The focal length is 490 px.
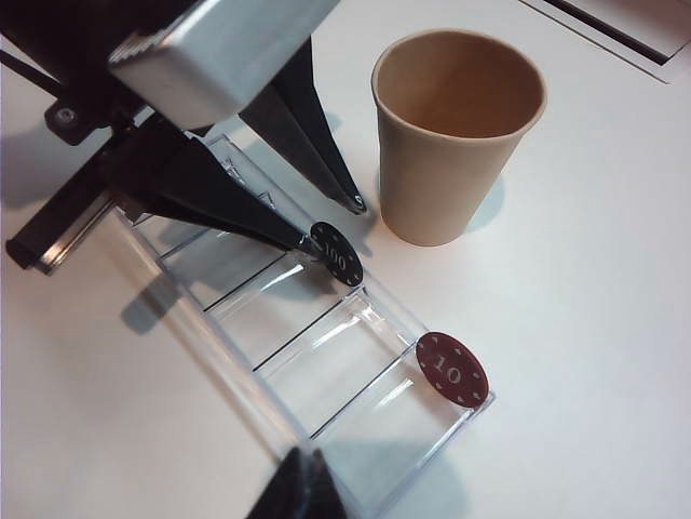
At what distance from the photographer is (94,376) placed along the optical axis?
0.235 m

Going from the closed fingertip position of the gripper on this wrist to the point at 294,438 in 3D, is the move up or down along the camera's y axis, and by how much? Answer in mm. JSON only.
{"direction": "down", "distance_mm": 45}

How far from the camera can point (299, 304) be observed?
25.8cm

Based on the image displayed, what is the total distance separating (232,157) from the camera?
30.9 centimetres

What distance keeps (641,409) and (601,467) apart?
37 millimetres

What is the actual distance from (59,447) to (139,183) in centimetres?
13.6

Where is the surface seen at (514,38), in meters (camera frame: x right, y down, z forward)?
(0.126, -0.170, 0.382)

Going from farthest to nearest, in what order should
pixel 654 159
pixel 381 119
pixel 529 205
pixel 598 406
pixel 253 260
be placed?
1. pixel 654 159
2. pixel 529 205
3. pixel 253 260
4. pixel 598 406
5. pixel 381 119

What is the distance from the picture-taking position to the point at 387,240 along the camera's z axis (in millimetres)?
281

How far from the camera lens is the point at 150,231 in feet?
0.912

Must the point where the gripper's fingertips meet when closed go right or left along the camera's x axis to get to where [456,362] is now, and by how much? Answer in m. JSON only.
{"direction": "right", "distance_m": 0.054}

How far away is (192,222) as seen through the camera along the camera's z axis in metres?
0.201

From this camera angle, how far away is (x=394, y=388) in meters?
0.237

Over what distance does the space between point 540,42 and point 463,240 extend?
0.201 metres

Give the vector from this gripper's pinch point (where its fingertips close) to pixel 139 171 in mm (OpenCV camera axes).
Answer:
(-60, -65, 65)

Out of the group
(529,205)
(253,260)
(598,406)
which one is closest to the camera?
(598,406)

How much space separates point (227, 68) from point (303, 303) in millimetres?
167

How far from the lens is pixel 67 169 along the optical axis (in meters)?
0.299

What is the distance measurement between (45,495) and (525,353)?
0.228 meters

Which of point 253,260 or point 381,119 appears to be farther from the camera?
point 253,260

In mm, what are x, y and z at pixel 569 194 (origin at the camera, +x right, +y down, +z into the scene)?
(134, -39, 304)

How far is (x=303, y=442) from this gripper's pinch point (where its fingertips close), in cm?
13.6

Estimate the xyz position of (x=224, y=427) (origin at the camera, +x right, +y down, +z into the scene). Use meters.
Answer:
(-0.058, 0.077, 0.225)

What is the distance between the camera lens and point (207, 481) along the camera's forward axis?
0.700 feet

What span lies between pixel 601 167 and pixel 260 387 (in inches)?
9.87

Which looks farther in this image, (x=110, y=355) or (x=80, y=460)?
(x=110, y=355)

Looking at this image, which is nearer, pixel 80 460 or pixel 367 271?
pixel 80 460
